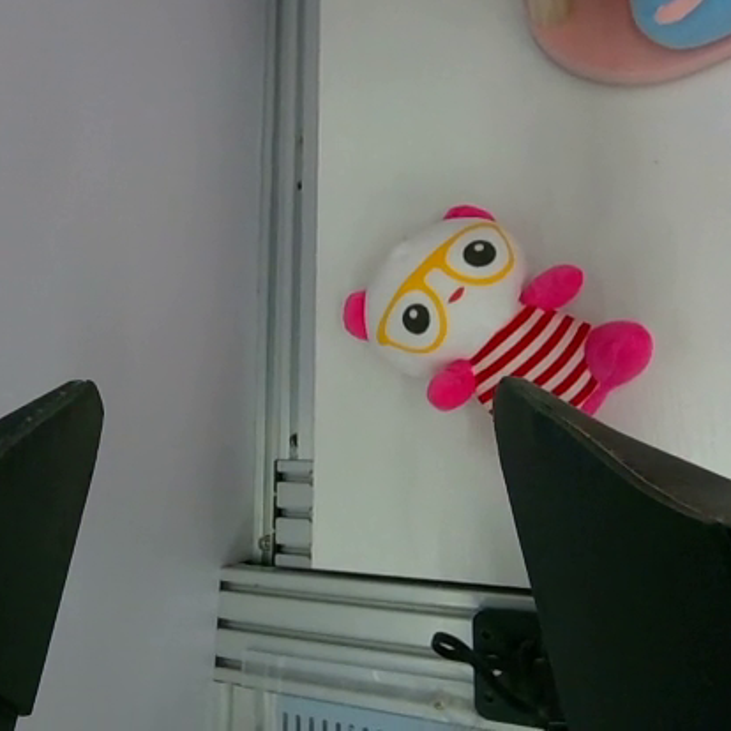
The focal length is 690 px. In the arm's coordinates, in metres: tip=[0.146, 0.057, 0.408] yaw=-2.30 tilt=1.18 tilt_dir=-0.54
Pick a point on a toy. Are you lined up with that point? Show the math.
Toy: pixel (451, 311)
Where the gripper would land if lowered straight down: (534, 463)
Error right in the picture ≈ -0.034 m
Error up in the picture ≈ 0.096 m
Picture right, in the arm's axes = (cos(yaw), sin(yaw)) = (cos(-2.30), sin(-2.30)) = (-0.666, -0.746)
Picture up, in the arm's axes = (-sin(yaw), cos(yaw)) = (0.746, -0.666)
Move = error right · picture right + error up · picture up = -0.034 · (-0.666, -0.746) + 0.096 · (0.746, -0.666) = (0.094, -0.039) m
New position = tip + move = (0.146, 0.057) + (0.094, -0.039) = (0.240, 0.018) m
Length of the move = √(0.094² + (-0.039)²) = 0.102 m
Lined up (within 0.02 m)? 0.102 ≥ 0.02, so no
